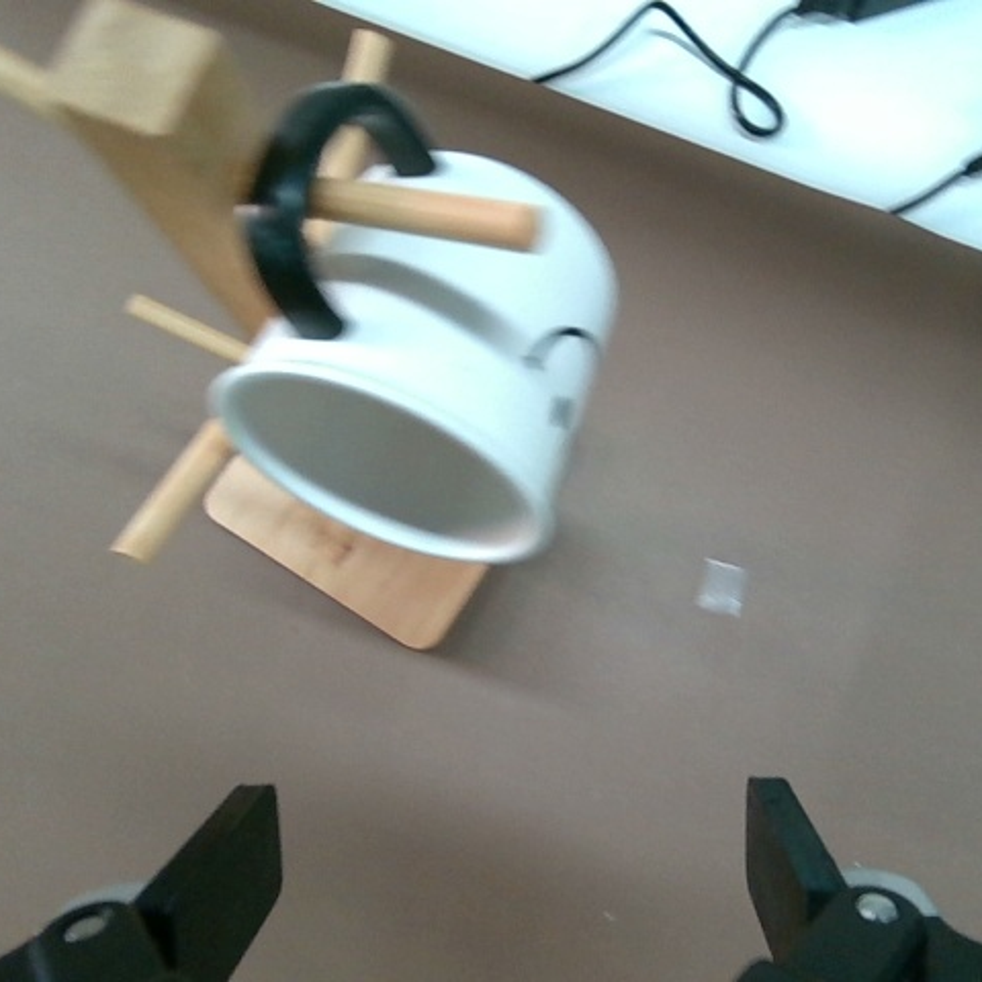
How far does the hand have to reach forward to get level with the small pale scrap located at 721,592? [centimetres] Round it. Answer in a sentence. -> Along where the gripper points, the separation between its tips and the small pale scrap located at 721,592 is 31 cm.
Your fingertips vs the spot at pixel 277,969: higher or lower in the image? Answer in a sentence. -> The fingertips are higher in the image.
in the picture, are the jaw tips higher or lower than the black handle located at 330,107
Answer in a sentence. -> In the picture, the jaw tips appear lower than the black handle located at 330,107.
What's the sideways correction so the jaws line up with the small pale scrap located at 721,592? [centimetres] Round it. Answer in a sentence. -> The side offset from the fingertips to the small pale scrap located at 721,592 works out to 10 cm right.
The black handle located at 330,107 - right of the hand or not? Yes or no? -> no
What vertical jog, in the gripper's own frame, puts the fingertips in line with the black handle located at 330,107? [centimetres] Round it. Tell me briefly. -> Move the gripper 15 cm up.
